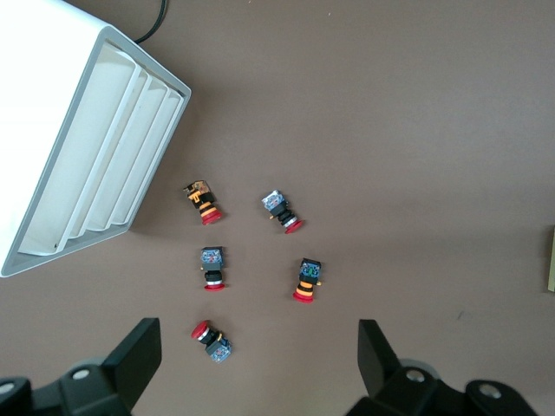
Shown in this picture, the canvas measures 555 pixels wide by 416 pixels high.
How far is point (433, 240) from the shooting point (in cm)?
61.8

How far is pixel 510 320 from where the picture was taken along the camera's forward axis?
63.4 centimetres

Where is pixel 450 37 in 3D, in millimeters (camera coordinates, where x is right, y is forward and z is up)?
(294, 575, 301)

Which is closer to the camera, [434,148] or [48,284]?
[434,148]

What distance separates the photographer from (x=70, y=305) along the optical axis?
2.135ft

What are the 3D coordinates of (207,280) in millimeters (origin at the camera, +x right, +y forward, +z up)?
(-131, 608, -124)

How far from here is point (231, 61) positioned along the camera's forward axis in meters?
0.587

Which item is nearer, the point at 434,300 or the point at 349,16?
the point at 349,16

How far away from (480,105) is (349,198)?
0.924 feet

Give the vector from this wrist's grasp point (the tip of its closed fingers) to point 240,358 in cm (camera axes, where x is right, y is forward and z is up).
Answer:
(-6.7, 49.2, -22.5)

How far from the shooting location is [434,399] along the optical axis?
9.7 cm

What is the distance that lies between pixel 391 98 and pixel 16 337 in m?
0.852

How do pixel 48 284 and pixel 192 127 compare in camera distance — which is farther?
pixel 48 284

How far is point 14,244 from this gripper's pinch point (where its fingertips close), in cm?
31.8

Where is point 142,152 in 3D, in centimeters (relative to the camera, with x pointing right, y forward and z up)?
(-22.0, 53.6, 9.6)

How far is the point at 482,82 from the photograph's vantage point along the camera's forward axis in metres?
0.583

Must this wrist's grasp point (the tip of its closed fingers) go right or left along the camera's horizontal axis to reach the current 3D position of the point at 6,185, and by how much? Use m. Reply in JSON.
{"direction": "left", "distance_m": 0.261}

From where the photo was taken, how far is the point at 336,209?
0.615m

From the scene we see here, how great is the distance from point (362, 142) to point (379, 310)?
317mm

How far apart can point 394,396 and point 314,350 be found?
598 millimetres

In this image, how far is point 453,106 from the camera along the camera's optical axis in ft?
1.931

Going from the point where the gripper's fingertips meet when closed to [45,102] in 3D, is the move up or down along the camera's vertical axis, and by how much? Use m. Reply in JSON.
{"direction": "up", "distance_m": 0.167}

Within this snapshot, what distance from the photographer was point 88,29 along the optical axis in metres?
0.310

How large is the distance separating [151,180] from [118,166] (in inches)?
5.04

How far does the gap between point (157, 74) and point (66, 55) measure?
146 mm
